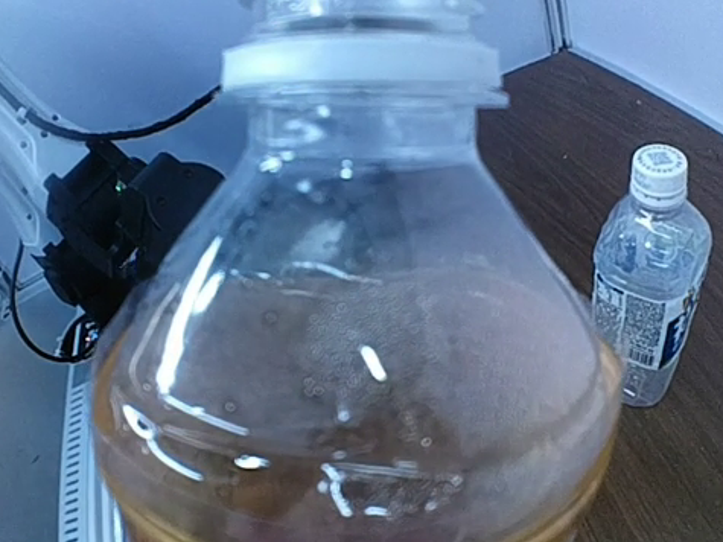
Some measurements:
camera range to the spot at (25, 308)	69 cm
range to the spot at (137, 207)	30 cm
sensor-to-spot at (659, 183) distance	22 cm
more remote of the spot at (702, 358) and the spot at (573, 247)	The spot at (573, 247)
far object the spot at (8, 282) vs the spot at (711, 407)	The spot at (8, 282)
